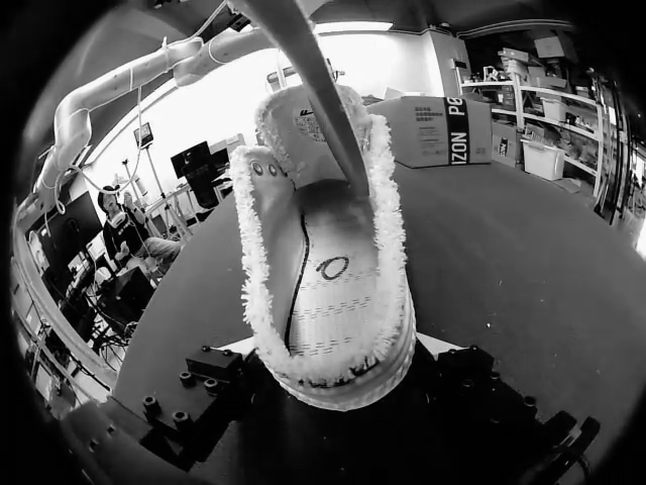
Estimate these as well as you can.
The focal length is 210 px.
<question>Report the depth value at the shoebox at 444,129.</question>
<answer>32.2 cm, roughly.</answer>
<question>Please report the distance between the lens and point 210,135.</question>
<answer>The depth is 252.3 cm.</answer>
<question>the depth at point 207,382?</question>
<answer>The camera is 5.4 cm from point 207,382.</answer>
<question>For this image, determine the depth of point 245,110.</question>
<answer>The depth is 245.6 cm.</answer>
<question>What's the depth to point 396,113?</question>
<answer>Roughly 33.8 cm from the viewpoint.</answer>
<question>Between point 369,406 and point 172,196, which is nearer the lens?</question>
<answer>Point 369,406 is closer to the camera.</answer>
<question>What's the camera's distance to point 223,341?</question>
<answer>Roughly 12.5 cm.</answer>
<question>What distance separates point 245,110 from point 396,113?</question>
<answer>They're about 324.7 cm apart.</answer>
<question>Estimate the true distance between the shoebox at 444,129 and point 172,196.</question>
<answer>It comes to 331.5 cm.</answer>
